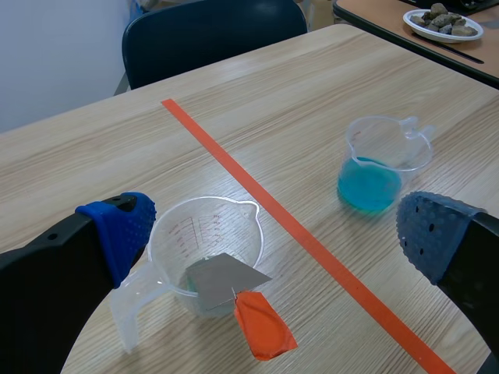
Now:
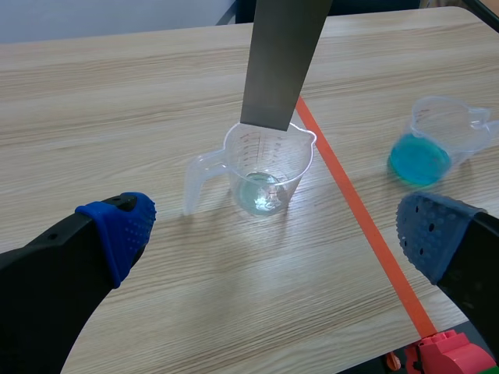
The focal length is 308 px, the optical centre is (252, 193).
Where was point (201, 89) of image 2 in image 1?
[108, 175]
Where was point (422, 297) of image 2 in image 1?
[434, 344]
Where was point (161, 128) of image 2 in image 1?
hidden
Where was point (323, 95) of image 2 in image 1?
[248, 142]
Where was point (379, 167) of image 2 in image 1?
[332, 204]
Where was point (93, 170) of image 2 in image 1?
out of view
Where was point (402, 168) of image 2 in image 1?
[356, 200]
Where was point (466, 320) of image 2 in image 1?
[489, 354]
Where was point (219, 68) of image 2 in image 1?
[123, 144]
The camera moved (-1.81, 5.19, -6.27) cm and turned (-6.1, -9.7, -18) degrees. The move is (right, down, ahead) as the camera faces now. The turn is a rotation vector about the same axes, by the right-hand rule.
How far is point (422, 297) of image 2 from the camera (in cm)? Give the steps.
In image 1: (434, 344)
Lens distortion: small
With the camera's turn undone = (434, 344) rotated by (6.1, 9.7, 18) degrees = (442, 377)
Disparity in y = 377 − 297 = 80 px
Pixels from centre = 377 − 193 = 184 px
Depth = (focal length × move down − pixels from centre × move ahead) / disparity = (308 × 5.19 − 184 × (-6.27)) / 80 = (1598.52 − (-1153.68)) / 80 = 2752.2 / 80 = 34.4 cm
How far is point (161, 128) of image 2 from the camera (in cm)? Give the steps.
In image 1: hidden, so can't triangulate
Depth by eye ≈ 43.6 cm
